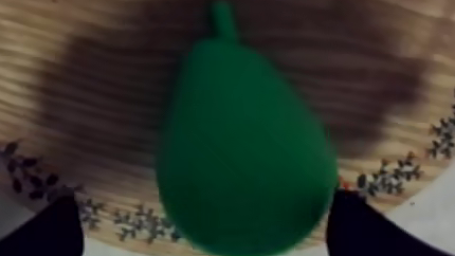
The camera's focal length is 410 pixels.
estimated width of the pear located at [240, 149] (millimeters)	59
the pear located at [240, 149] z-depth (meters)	0.126
